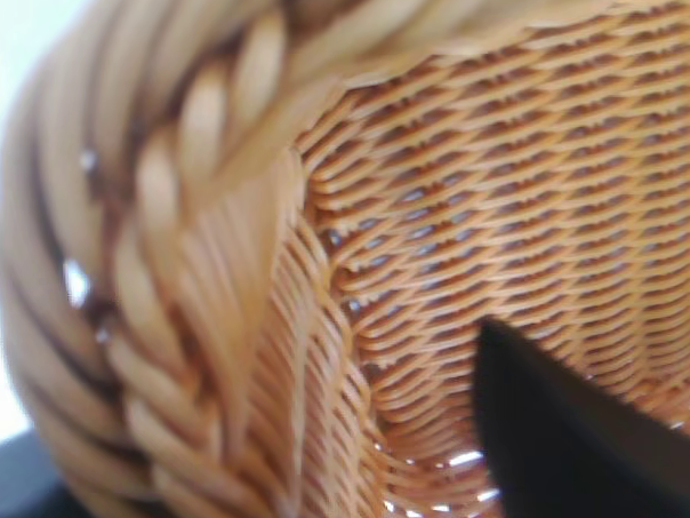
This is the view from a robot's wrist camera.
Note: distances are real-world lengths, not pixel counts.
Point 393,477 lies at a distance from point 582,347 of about 7 cm.
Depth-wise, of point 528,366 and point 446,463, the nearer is point 528,366.
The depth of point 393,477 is 17 cm.
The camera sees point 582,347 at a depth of 17 cm.
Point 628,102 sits 15 cm from the camera.
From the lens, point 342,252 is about 14 cm away.
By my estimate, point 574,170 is 15 cm from the camera.
